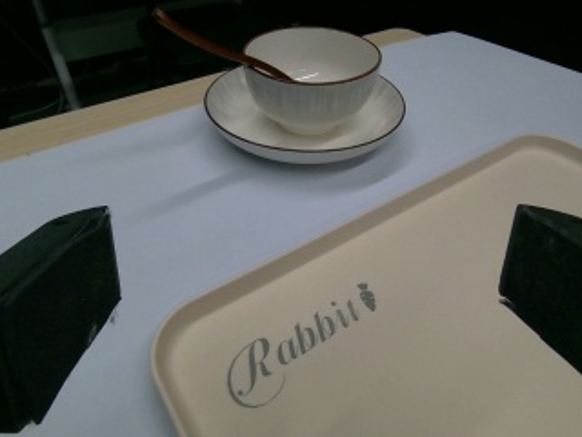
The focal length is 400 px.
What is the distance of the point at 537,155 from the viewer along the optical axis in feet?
1.164

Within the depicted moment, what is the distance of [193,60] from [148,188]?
0.903 meters

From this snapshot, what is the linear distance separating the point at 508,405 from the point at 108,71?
211.4 cm

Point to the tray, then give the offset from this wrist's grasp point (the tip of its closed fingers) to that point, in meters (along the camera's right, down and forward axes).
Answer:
[459, 301], offset (0.094, 0.048, 0.127)

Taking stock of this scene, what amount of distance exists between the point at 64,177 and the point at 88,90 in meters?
1.726

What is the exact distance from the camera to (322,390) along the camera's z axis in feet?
0.647

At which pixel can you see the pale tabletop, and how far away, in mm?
[170,210], 293 mm

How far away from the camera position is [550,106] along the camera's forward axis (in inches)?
16.90

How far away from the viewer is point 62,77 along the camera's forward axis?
1.416 metres

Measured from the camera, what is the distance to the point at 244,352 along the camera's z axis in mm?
210

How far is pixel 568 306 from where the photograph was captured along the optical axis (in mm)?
78

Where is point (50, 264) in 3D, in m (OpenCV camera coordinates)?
(-0.042, 0.008, 0.067)

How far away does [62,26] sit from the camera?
4.414 ft

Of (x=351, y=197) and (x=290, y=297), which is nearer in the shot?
(x=290, y=297)

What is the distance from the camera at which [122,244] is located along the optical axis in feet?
0.873

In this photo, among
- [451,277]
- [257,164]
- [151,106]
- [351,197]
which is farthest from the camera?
[151,106]

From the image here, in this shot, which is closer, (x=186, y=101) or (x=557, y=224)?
(x=557, y=224)

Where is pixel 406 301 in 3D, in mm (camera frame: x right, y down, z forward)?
(69, 50, 238)

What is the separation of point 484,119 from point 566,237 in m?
0.373
